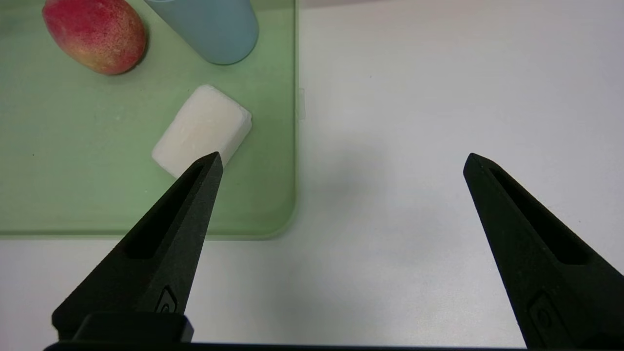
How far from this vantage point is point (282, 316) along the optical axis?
274mm

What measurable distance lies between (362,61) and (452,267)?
201 millimetres

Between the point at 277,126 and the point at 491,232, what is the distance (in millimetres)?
231

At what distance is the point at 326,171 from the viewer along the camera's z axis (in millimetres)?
288

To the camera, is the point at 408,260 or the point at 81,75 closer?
the point at 408,260

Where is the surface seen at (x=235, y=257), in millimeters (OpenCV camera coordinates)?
(-72, 72, 288)

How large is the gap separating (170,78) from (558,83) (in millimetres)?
364

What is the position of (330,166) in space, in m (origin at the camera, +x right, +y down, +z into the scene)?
(0.014, -0.010, 0.289)

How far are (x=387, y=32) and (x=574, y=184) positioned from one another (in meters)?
0.208

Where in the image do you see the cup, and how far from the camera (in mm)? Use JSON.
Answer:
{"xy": [209, 27], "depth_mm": 250}

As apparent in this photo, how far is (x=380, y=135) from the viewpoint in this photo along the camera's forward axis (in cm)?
28.7

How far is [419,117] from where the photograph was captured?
0.284m

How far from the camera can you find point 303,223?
0.931 ft

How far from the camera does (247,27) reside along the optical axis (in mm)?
285

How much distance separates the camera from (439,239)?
0.265 metres

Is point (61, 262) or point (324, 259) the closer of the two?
point (324, 259)

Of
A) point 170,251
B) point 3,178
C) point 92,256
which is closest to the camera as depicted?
point 170,251

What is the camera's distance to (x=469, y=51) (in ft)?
0.943
